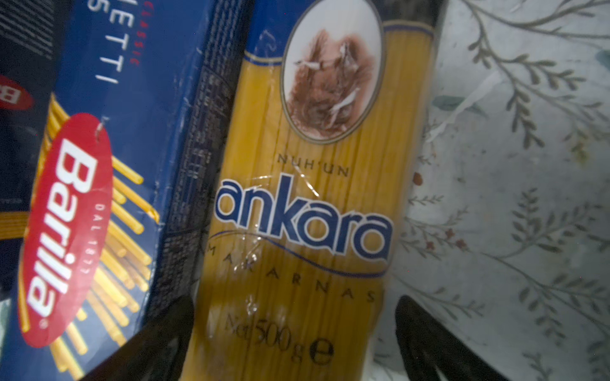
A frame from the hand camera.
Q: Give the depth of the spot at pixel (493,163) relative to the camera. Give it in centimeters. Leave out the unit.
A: 9.6
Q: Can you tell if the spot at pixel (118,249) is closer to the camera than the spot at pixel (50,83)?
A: Yep
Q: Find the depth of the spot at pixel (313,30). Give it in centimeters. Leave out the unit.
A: 8.4
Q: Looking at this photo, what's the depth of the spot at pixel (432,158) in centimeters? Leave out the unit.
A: 10.0
